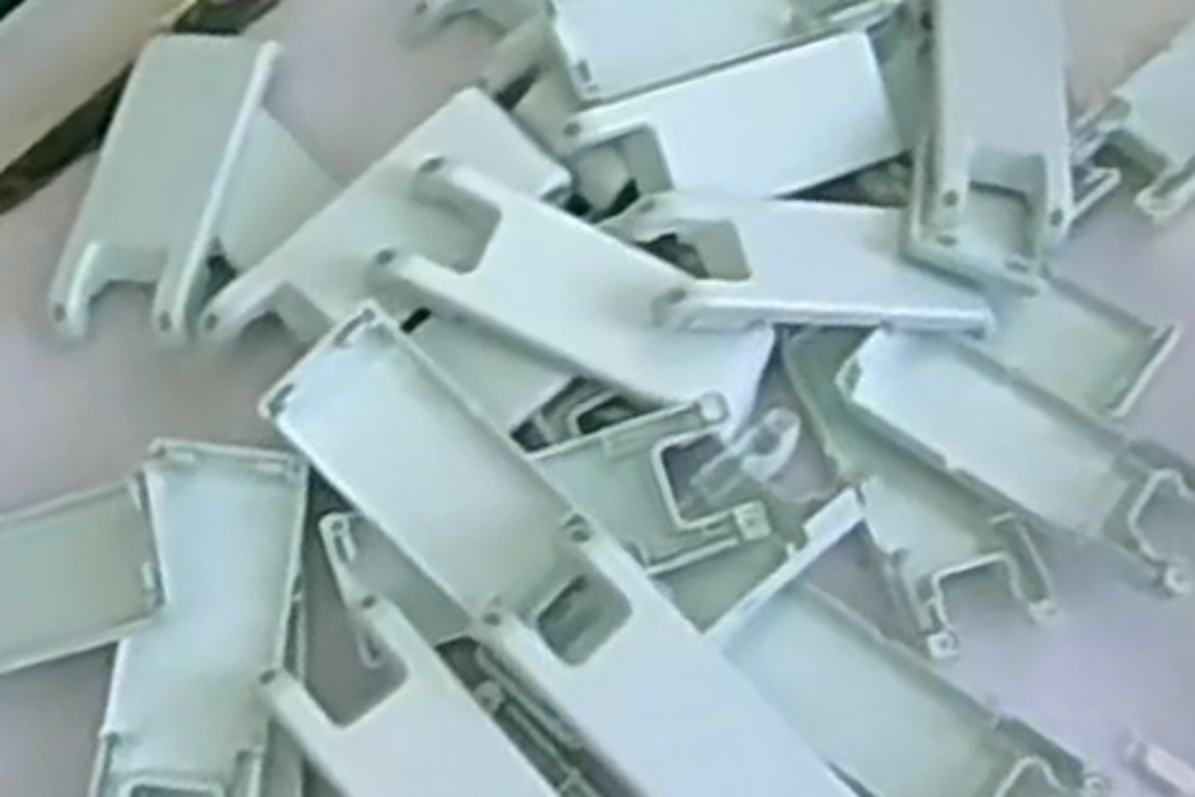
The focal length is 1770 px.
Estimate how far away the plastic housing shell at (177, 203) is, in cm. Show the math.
Edge pixels: (177, 32), (75, 337)
Actual span ~ 8.9 cm
Apparent span = sqrt((177 - 75)**2 + (337 - 32)**2) = 322 px
Distance = focal length * actual span / apparent span = 1770 * 8.9 / 322 = 48.9 cm
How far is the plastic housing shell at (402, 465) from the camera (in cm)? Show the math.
Edge pixels: (307, 351), (556, 596)
Actual span ~ 8.7 cm
Apparent span = sqrt((556 - 307)**2 + (596 - 351)**2) = 349 px
Distance = focal length * actual span / apparent span = 1770 * 8.7 / 349 = 44.1 cm
